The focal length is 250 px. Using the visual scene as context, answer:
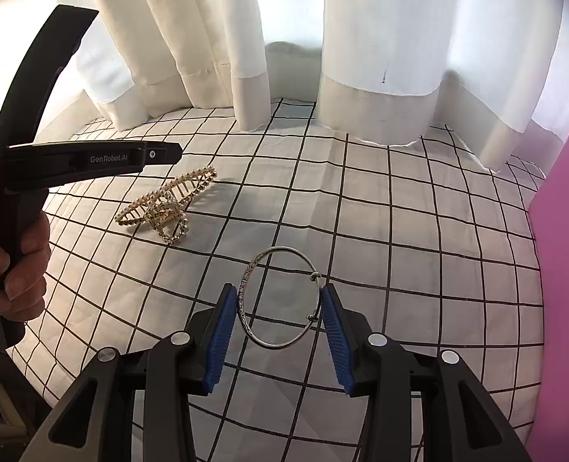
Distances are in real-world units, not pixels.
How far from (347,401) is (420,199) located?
0.21 m

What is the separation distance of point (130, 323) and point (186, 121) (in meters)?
0.31

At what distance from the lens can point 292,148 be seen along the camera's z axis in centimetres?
29.6

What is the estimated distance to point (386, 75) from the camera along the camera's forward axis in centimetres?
20.8

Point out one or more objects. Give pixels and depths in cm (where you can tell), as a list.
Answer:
- silver bangle (283, 298)
- black grid (399, 241): 22.4 cm

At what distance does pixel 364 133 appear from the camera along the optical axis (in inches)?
11.08

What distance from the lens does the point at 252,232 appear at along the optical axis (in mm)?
239

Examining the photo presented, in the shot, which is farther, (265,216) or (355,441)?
(265,216)

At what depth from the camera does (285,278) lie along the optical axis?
0.697ft

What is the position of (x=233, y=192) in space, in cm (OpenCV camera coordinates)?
(-5.6, -4.2, 26.7)

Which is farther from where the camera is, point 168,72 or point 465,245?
point 168,72

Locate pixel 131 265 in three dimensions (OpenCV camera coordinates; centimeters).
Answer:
(-16.2, 3.6, 22.8)

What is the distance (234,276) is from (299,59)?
29.7 centimetres

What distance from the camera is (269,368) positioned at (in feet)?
0.57

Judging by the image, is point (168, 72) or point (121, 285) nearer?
point (121, 285)

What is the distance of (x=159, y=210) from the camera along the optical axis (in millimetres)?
238

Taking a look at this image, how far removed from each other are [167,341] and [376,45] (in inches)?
10.81

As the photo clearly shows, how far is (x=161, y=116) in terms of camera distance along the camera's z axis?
0.38 m
